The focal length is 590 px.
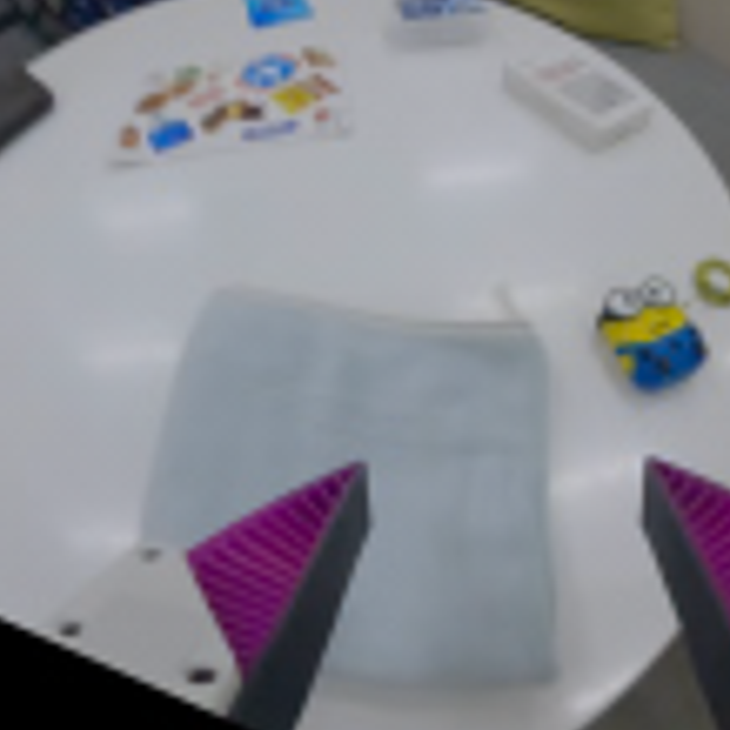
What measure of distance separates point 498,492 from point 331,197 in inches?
9.45

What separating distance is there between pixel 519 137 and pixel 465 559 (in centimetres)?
33.1

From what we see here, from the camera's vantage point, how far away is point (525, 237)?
37.7 centimetres

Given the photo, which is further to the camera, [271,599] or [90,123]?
[90,123]

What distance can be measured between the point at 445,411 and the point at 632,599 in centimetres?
13.8

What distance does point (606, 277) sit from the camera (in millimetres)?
355

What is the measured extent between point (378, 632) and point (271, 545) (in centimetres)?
14.9

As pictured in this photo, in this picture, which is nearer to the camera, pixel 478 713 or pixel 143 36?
pixel 478 713

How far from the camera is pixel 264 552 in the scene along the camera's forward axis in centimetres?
12.6

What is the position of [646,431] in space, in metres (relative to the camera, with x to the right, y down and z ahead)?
(0.153, 0.042, 0.301)

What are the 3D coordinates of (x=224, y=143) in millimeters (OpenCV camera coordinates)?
(-122, -173, 449)

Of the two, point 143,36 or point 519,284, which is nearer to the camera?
point 519,284

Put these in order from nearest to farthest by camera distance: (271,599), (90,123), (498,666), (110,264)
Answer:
1. (271,599)
2. (498,666)
3. (110,264)
4. (90,123)

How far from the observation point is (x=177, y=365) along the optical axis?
348 millimetres

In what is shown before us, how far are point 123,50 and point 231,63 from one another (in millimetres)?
163

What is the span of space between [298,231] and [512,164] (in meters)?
0.17

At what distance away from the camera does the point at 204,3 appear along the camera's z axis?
60.4 centimetres

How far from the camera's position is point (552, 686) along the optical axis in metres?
0.24

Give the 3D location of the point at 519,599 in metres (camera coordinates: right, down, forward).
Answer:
(0.064, 0.110, 0.249)

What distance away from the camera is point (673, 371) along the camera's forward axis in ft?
0.98

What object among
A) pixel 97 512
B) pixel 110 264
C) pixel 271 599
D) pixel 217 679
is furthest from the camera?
pixel 110 264

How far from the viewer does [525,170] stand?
411 millimetres

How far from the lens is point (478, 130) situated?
17.28 inches
